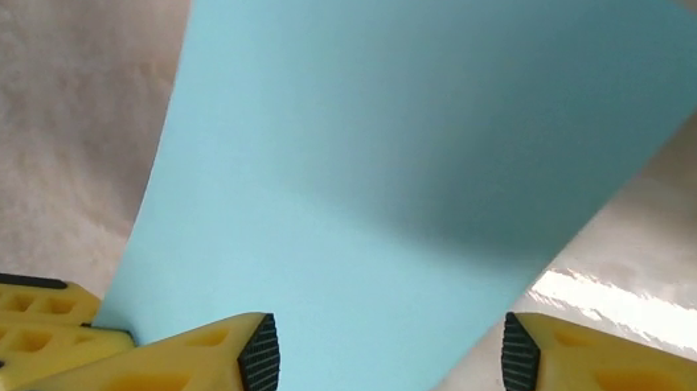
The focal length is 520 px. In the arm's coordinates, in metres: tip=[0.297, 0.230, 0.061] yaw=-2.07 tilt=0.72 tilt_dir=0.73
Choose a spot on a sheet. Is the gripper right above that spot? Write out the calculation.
Sheet: pixel (401, 123)
Where the gripper would land: (517, 247)
Error right in the image ~ -0.032 m
Error up in the image ~ 0.028 m
Image right, in the arm's axes = (cos(yaw), sin(yaw)) = (cos(-2.07), sin(-2.07)) = (-0.479, -0.878)
Image up, in the arm's axes = (-sin(yaw), cos(yaw)) = (0.878, -0.479)
Move = error right * image right + error up * image up = -0.032 * (-0.479, -0.878) + 0.028 * (0.878, -0.479) = (0.040, 0.015) m
Goal = tip + move = (0.297, 0.230) + (0.040, 0.015) = (0.337, 0.245) m
Length of the move = sqrt(0.040**2 + 0.015**2) = 0.043 m
Lined up (within 0.02 m)? 0.043 >= 0.02, so no
